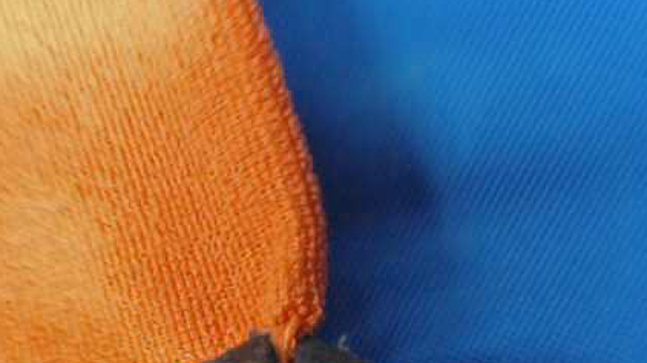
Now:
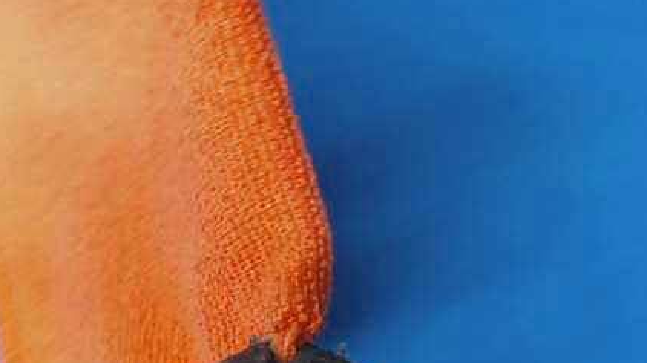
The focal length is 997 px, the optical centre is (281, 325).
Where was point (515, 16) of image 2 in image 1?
out of view
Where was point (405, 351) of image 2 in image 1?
[579, 280]
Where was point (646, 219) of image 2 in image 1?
out of view
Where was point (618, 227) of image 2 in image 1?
out of view
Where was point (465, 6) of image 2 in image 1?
out of view
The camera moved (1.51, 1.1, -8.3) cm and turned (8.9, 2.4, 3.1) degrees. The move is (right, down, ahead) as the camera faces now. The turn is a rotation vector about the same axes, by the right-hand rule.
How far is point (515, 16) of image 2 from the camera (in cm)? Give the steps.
In image 1: out of view, so can't triangulate
Depth ≈ 28.4 cm
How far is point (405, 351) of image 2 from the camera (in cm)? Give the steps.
In image 1: (579, 280)
Lens distortion: small
Corrected for the turn = (579, 280) rotated by (-8.9, -2.4, -3.1) degrees = (536, 420)
Disparity in x = 536 - 405 = 131 px
Pixels from centre = 536 - 281 = 255 px
Depth = (focal length · move right - pixels from centre · move ahead) / disparity = (997 · 1.51 - 255 · (-8.3)) / 131 = (1505.47 - (-2116.5)) / 131 = 3621.97 / 131 = 27.6 cm
